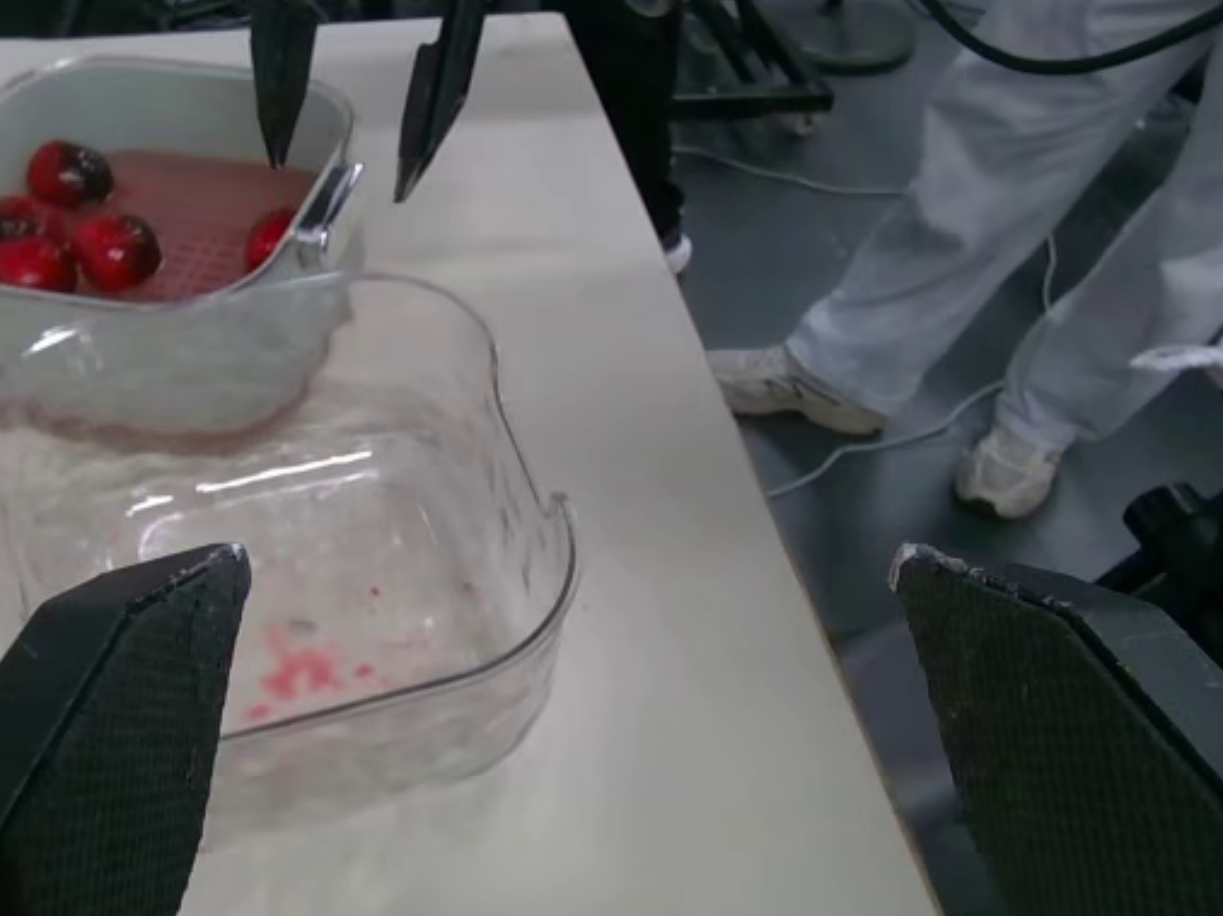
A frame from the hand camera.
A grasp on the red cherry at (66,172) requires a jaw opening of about 3.1 centimetres.
